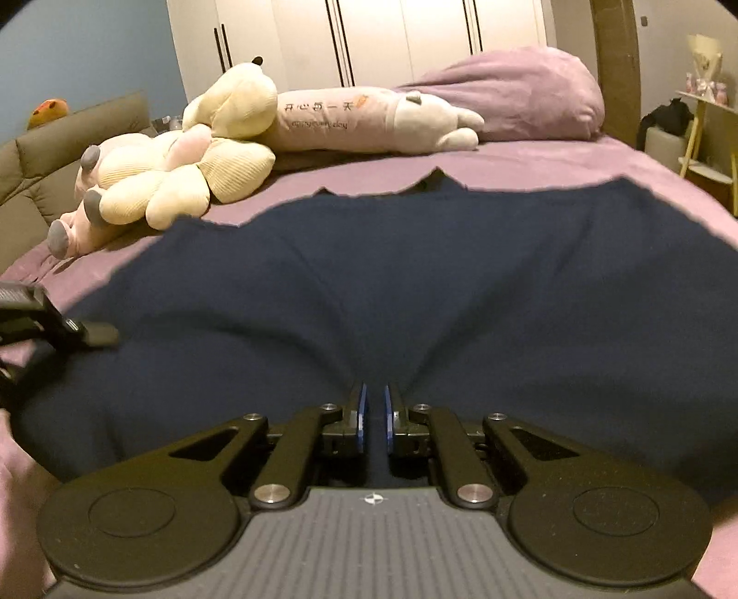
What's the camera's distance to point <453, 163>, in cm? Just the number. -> 54.0
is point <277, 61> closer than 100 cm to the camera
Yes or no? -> No
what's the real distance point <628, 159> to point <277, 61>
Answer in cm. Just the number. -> 209.6
